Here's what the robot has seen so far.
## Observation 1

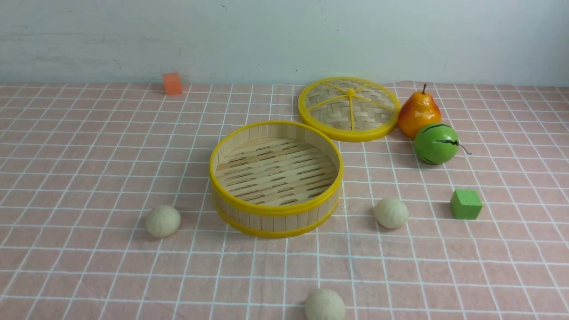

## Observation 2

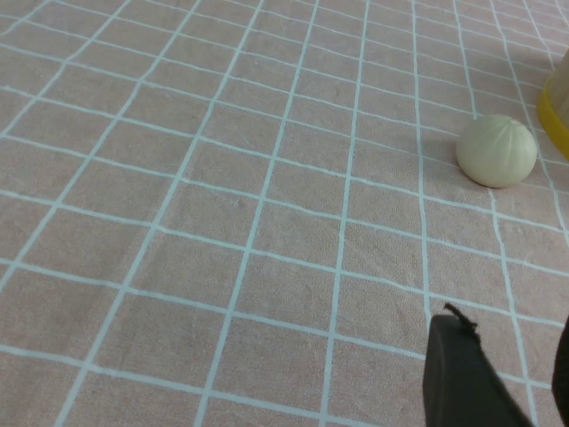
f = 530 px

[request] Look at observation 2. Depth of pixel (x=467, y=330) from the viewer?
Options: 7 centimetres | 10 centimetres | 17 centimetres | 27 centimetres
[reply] 10 centimetres
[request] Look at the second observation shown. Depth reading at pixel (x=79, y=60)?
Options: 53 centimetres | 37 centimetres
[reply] 37 centimetres
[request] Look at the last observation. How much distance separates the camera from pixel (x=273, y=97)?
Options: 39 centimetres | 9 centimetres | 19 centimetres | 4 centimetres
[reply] 39 centimetres
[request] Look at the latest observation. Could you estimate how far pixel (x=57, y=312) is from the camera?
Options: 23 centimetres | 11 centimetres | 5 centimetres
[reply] 23 centimetres
